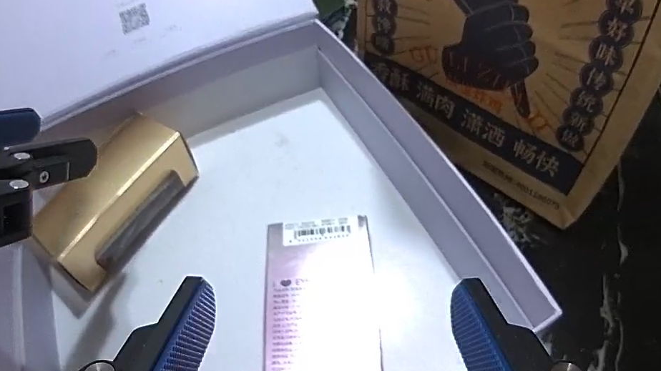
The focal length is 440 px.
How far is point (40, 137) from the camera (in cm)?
22.9
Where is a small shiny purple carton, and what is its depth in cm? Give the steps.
Position in the image: (325, 312)
Edge pixels: (264, 317), (379, 309)
Span in pixels = √((379 - 264)² + (317 - 309)²) = 115 px
Actual span ≈ 5.1 cm
Depth = focal length · actual span / span in pixels = 440 · 5.1 / 115 = 19.5 cm
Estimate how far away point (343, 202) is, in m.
0.24
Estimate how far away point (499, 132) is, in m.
0.21
